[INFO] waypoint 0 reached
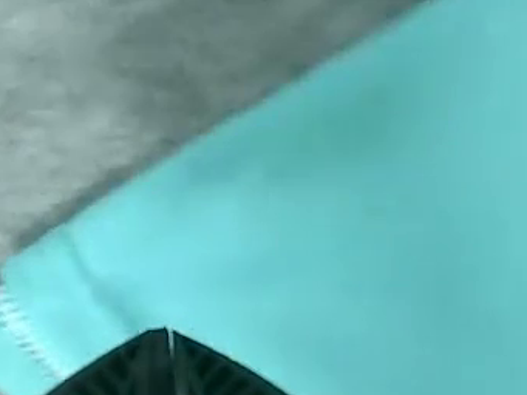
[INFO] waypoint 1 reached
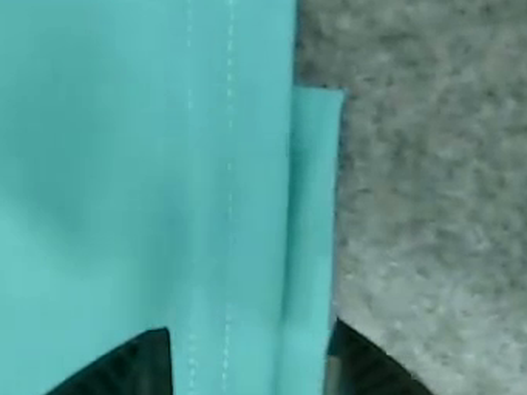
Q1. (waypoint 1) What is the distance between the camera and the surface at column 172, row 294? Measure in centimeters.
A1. 12.9

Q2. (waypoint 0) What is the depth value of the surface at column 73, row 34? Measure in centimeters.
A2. 15.9

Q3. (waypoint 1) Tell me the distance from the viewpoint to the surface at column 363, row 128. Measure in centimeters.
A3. 12.8

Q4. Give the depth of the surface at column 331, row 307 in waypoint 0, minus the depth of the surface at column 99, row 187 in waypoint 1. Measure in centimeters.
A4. 5.0

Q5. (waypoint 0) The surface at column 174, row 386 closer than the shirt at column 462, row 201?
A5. yep

